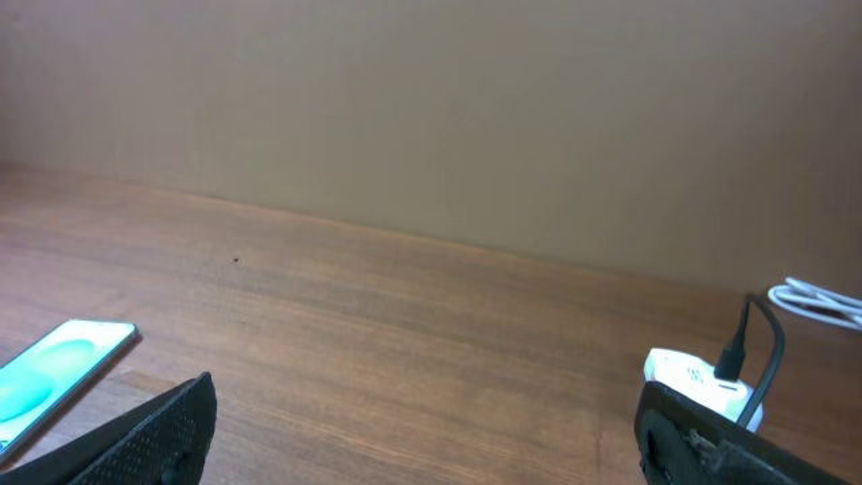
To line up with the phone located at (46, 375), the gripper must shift left.
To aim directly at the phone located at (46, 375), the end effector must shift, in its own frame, down.
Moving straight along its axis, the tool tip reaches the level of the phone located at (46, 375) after 18.7cm.
